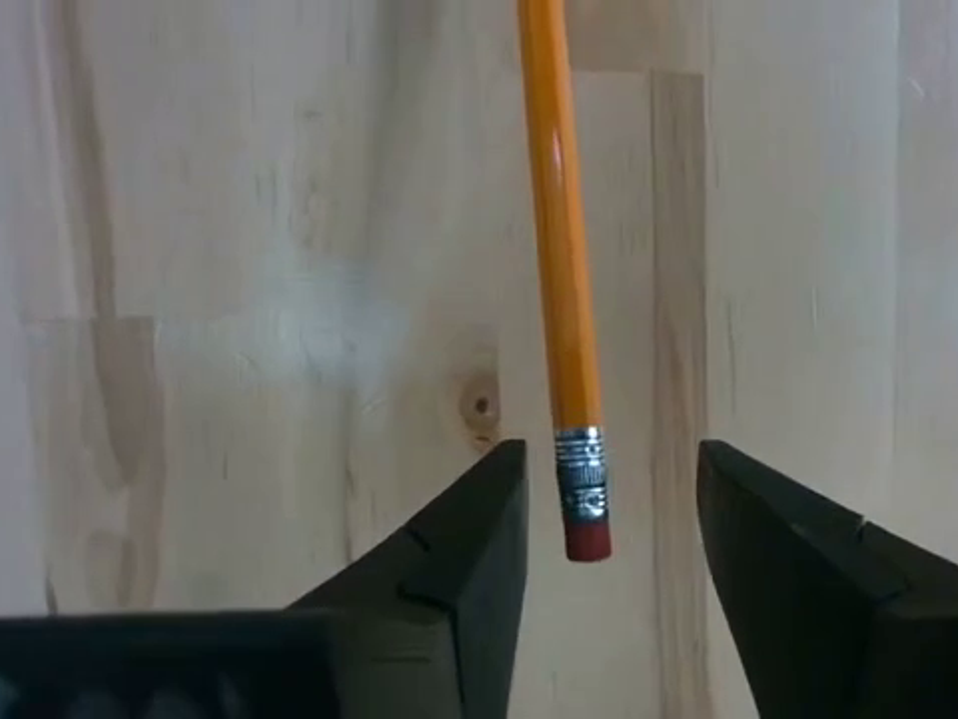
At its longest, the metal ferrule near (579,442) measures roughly 13 millimetres.
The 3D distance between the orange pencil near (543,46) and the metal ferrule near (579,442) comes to 56 millimetres.
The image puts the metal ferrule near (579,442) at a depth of 89 millimetres.
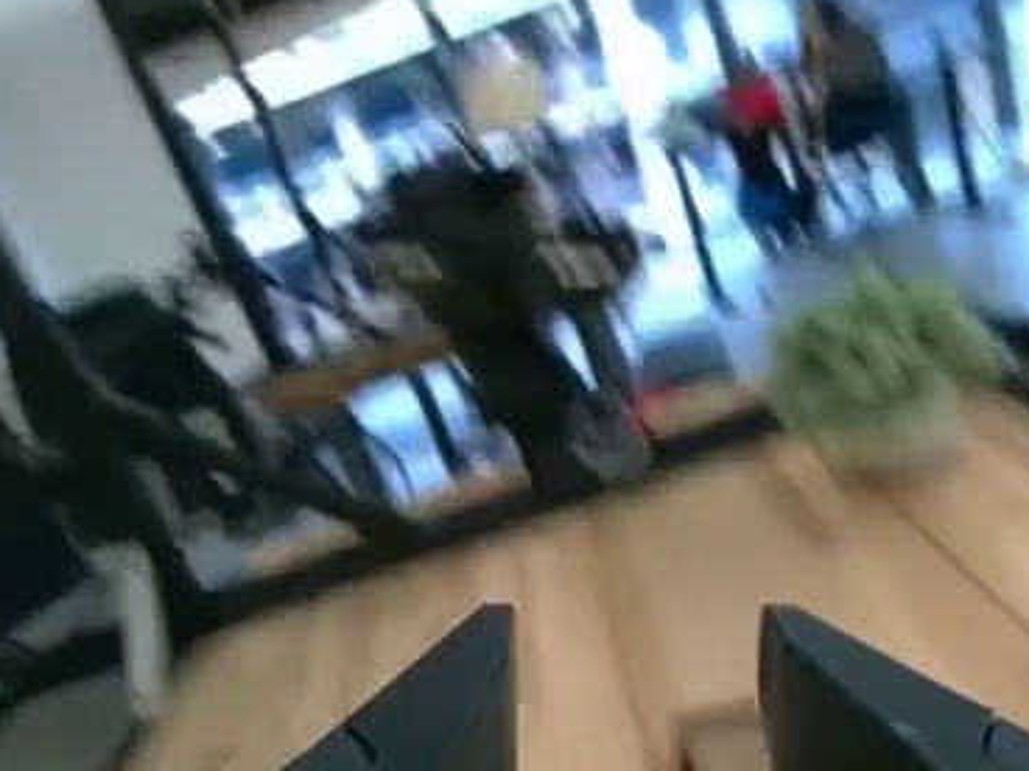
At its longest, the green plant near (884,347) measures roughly 149 millimetres.
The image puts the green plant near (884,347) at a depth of 616 millimetres.
